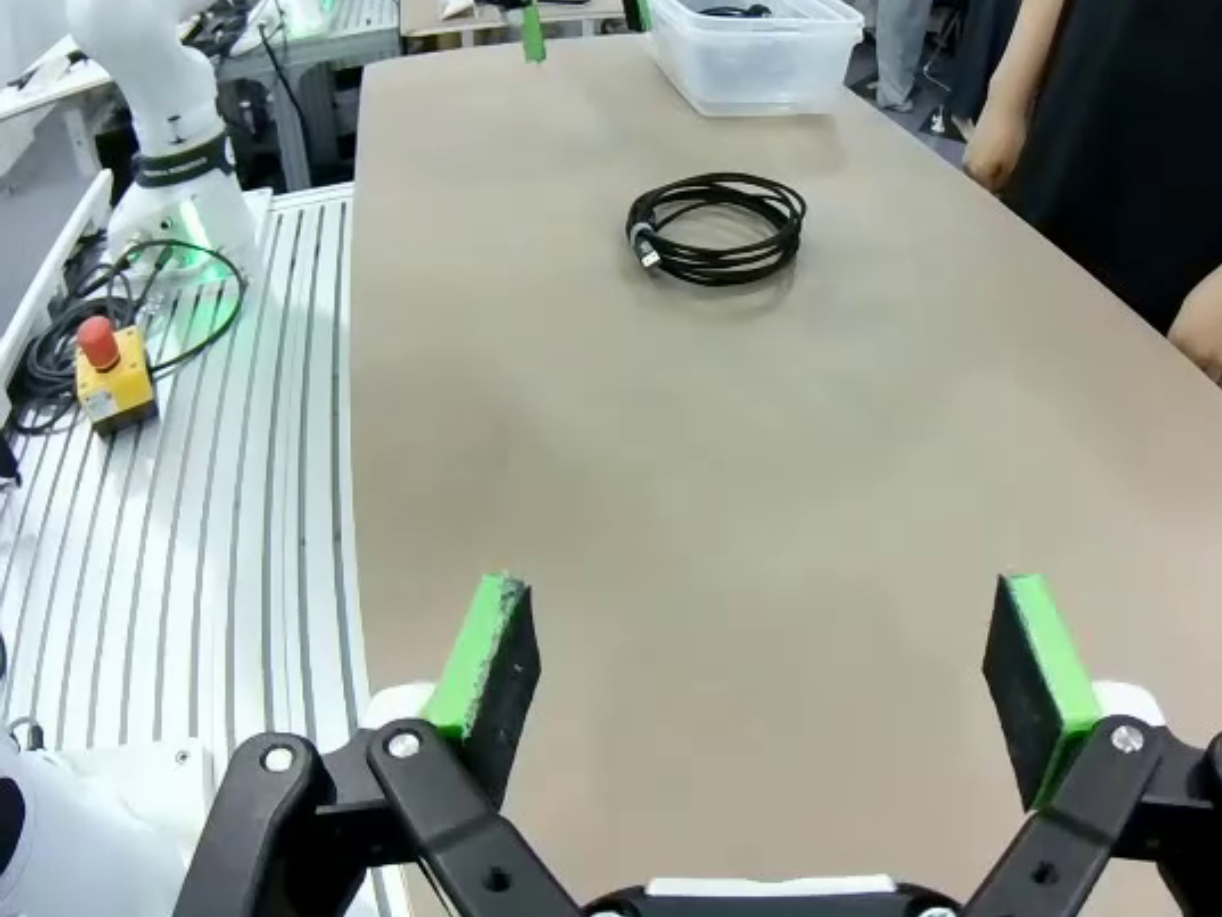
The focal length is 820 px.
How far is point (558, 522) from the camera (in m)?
0.424
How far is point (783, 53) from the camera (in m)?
0.830
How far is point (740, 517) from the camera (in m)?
0.437
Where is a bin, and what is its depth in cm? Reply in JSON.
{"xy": [756, 37], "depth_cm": 80.7}
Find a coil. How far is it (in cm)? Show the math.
Position in the image: (717, 226)
Edges: (624, 230), (802, 230)
Size in the image = 802 − 624 = 178 px
Physical size ≈ 13.9 cm
Depth = focal length × physical size ÷ size in the image = 820 × 13.9 ÷ 178 = 64.0 cm
